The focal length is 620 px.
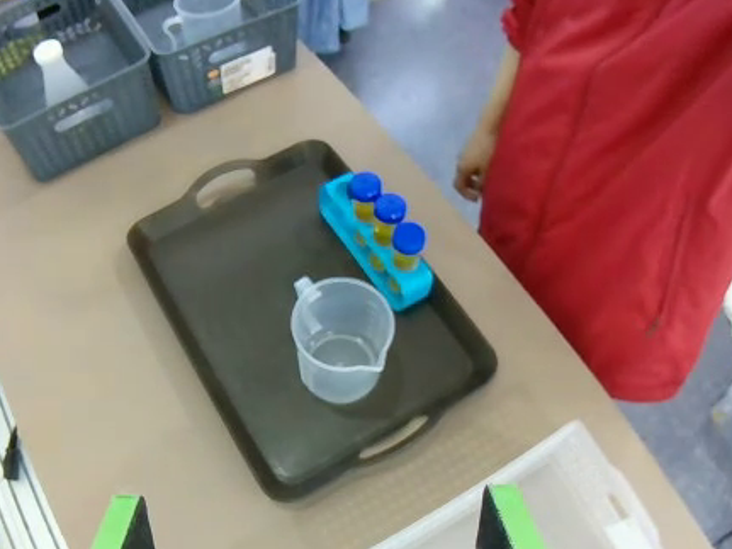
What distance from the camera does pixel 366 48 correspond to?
7.520 feet

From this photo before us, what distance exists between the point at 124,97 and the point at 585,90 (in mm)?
567

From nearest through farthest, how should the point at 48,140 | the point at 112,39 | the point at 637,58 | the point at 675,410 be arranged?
1. the point at 637,58
2. the point at 48,140
3. the point at 112,39
4. the point at 675,410

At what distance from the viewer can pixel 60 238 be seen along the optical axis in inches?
28.99

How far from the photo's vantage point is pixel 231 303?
27.40 inches

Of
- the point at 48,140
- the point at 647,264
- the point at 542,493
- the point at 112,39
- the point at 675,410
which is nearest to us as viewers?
the point at 542,493

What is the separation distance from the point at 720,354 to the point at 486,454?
146.2cm

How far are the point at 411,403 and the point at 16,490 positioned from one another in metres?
0.535

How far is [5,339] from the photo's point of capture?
662 millimetres

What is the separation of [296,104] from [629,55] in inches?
19.02

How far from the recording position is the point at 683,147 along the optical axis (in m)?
0.542

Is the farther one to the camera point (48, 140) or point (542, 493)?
point (48, 140)

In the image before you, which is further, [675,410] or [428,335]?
[675,410]

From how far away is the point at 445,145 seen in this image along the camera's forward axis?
2055mm

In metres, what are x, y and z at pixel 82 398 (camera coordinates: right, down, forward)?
(-0.317, 0.136, 0.631)

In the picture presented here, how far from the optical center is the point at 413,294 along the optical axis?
66.6cm

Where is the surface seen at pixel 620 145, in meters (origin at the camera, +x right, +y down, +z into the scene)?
(0.267, -0.138, 0.603)

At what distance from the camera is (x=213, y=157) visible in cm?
81.1

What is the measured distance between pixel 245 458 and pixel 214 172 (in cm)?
36.0

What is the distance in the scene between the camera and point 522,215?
78.1 centimetres

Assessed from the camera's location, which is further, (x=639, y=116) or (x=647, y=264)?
(x=647, y=264)

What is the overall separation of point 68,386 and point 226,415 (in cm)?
19.8

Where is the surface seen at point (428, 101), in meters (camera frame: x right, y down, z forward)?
(0.231, -0.623, 2.162)
